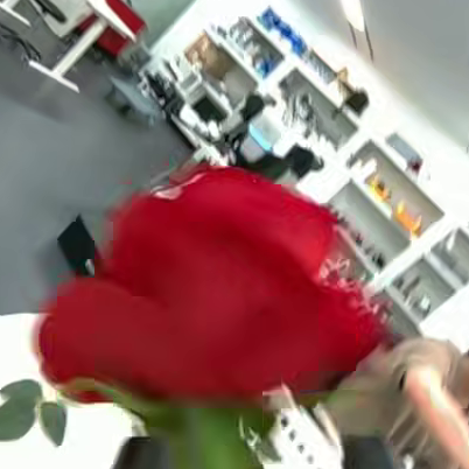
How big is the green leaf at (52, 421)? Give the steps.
True span ≈ 4.9 cm
Endpoints: (52, 401), (52, 442)
Span in the image = 442 - 401 = 41 px
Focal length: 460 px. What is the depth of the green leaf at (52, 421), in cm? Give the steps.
Distance from the camera = focal length · true span / span in the image = 460 · 4.9 / 41 = 55.0 cm
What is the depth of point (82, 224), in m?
2.266
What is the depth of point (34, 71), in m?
4.134
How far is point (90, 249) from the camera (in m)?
2.202
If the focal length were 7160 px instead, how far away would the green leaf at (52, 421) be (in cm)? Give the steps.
Distance from the camera = focal length · true span / span in the image = 7160 · 4.9 / 41 = 855.7 cm
